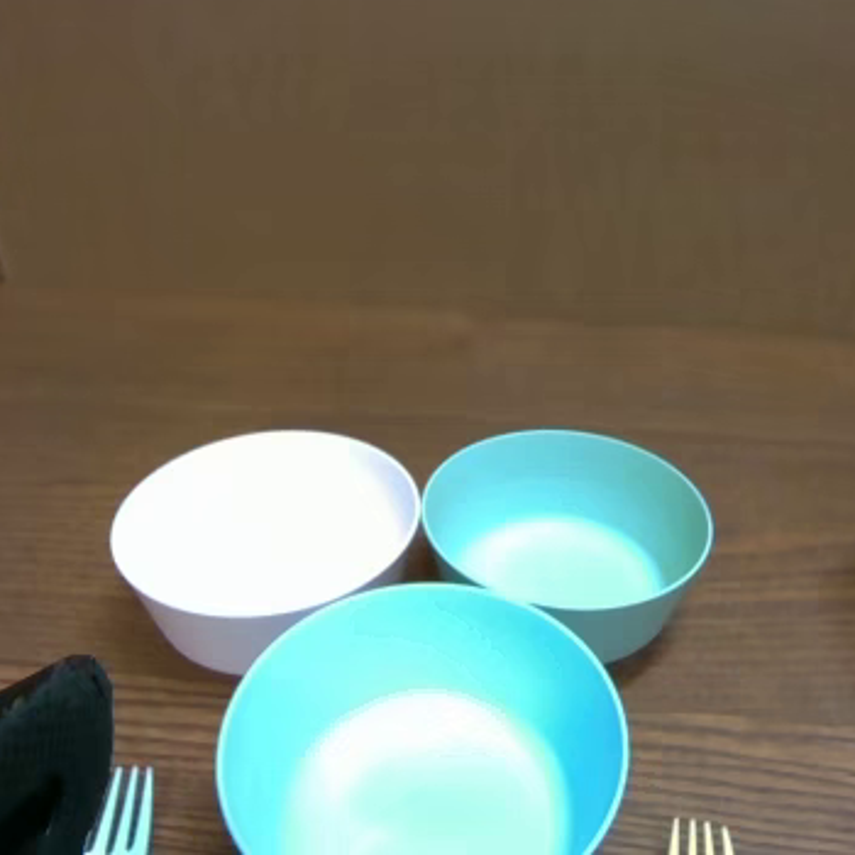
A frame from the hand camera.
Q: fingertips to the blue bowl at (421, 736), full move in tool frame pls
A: Left 3.0 centimeters, down 15.1 centimeters, forward 13.0 centimeters.
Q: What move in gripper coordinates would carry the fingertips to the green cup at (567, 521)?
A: Right 2.9 centimeters, down 14.3 centimeters, forward 25.4 centimeters.
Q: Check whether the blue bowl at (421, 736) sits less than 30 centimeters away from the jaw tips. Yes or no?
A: Yes.
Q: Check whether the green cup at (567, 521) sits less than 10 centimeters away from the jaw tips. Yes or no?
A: No.
